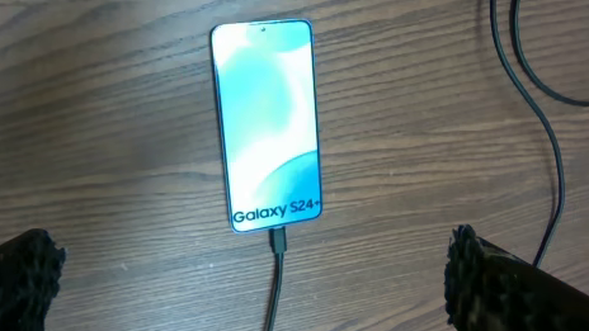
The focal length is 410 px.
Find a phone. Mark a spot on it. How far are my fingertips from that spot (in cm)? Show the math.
Where the fingertips would meet: at (253, 253), depth ≈ 9.5 cm
Phone: at (260, 50), depth ≈ 30.0 cm
Forward = object depth - fingertip depth = 30.0 - 9.5 = 20.5 cm
Right of the fingertips ≈ 0.3 cm
Down from the fingertips ≈ -7.5 cm
Straight-line distance = √(forward² + right² + down²) = √(20.5² + 0.3² + (-7.5)²) = 21.8 cm
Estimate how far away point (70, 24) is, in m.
0.274
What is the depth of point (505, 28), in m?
0.362
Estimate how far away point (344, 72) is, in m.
0.329
